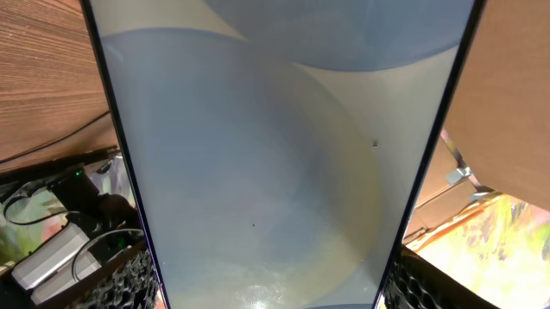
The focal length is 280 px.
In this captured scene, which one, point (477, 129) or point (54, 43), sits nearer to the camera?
point (54, 43)

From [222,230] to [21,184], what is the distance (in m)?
0.538

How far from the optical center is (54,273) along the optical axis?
1.751 feet

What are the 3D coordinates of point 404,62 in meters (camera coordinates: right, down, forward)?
(0.028, -0.020, 0.060)

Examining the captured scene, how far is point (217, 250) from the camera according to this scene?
3.32 inches

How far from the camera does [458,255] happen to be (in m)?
1.052

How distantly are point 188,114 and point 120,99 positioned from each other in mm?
16

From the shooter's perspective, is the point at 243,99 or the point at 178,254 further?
the point at 178,254

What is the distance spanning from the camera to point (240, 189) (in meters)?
0.075

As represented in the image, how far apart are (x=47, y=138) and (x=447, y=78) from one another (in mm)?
527

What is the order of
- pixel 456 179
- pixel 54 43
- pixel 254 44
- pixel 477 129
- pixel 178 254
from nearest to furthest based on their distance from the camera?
pixel 254 44 → pixel 178 254 → pixel 54 43 → pixel 477 129 → pixel 456 179

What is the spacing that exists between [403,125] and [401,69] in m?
0.013

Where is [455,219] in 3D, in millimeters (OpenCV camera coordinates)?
(670, 242, 1029)

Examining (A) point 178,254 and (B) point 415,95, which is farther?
(A) point 178,254

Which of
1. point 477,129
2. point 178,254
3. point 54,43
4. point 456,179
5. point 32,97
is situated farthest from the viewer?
point 456,179

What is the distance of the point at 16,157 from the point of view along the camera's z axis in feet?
1.350

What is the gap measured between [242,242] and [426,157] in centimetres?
5.5

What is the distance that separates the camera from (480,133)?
0.728 m

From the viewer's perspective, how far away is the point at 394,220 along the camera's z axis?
0.260ft

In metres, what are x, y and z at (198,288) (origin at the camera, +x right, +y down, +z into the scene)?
(-0.025, 0.044, 0.092)

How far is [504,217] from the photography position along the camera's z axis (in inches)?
39.68

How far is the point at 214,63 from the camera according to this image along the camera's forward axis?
60mm

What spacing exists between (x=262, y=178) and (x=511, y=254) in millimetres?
1353
